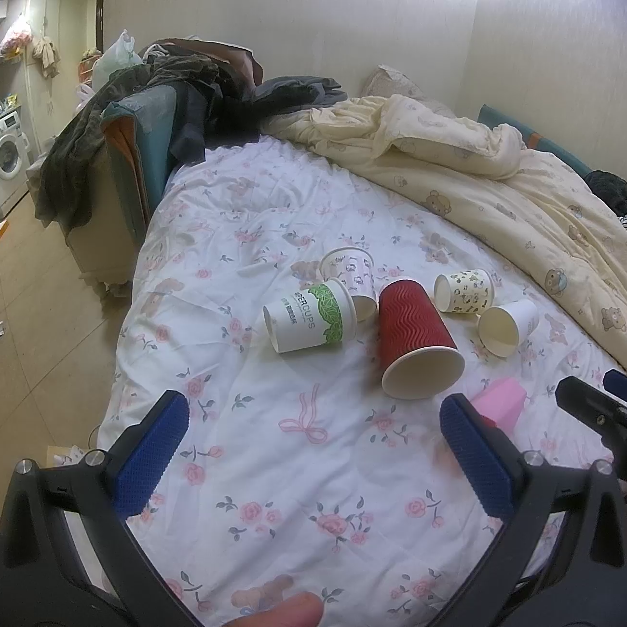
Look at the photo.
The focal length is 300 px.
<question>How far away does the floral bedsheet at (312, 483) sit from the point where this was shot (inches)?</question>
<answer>The camera is 9.0 in from the floral bedsheet at (312, 483).</answer>
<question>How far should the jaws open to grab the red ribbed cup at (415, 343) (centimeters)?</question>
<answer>Close to 7.9 cm.</answer>
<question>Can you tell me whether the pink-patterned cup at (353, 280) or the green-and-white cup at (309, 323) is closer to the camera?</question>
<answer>The green-and-white cup.</answer>
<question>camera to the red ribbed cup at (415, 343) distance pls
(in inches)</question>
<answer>The camera is 10.3 in from the red ribbed cup at (415, 343).</answer>
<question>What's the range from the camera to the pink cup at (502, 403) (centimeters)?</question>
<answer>Estimated at 24.4 cm.</answer>
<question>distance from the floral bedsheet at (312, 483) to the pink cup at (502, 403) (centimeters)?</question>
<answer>Looks like 20.0 cm.</answer>
